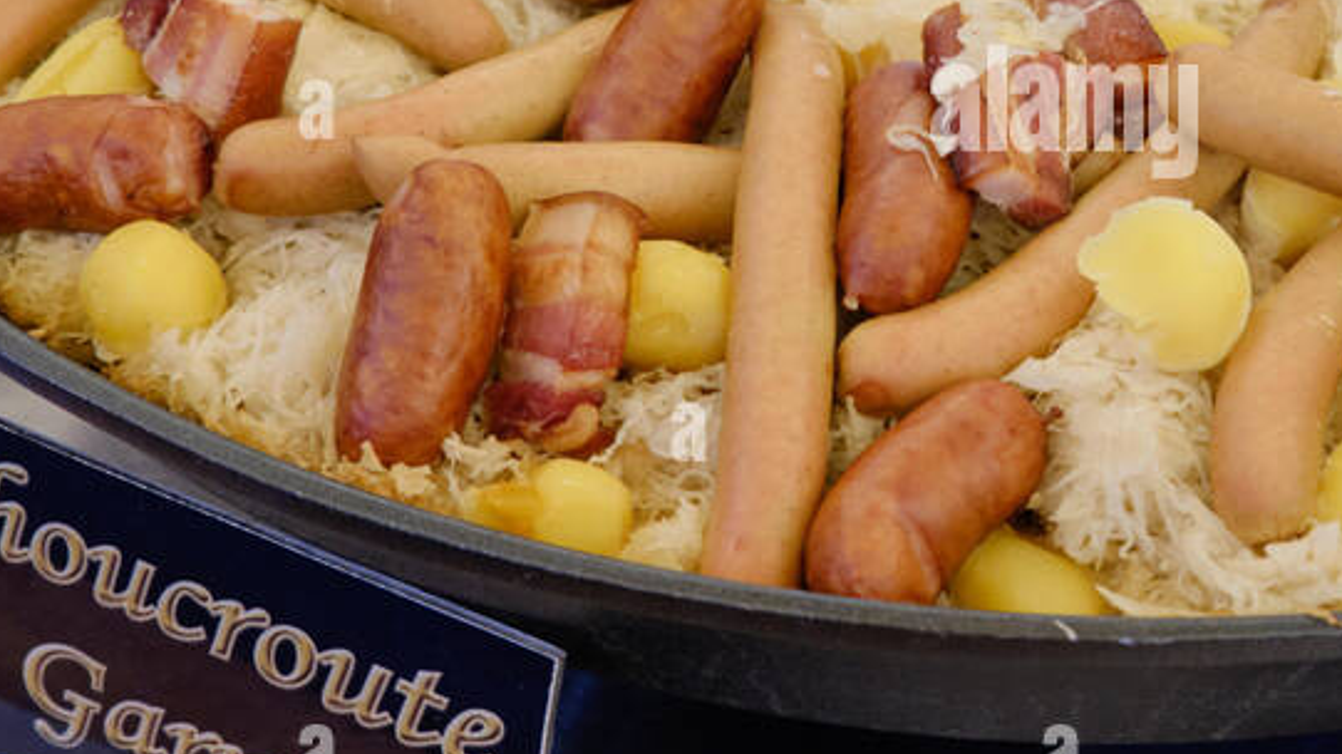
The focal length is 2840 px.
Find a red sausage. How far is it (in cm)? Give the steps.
Position in the image: (422, 316)
Endpoints: (385, 460), (465, 162)
Size in pixels = √((465 - 385)² + (460 - 162)²) = 309 px
Real size ≈ 7.1 cm
Depth = focal length × real size / size in pixels = 2840 × 7.1 / 309 = 65.3 cm
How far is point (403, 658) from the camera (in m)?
0.620
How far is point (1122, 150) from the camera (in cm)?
73.0
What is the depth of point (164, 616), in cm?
64.7
